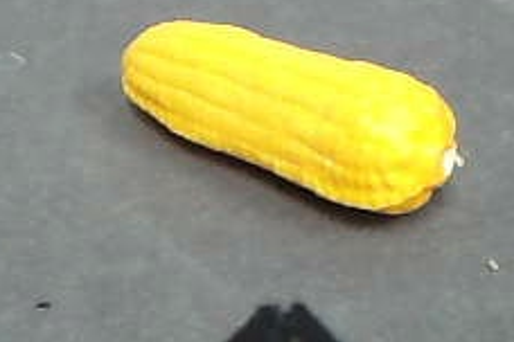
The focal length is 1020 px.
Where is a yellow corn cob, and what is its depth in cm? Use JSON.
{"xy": [357, 131], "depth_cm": 30.3}
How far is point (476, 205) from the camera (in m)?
0.328
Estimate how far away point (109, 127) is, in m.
0.374
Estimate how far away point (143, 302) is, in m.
0.297
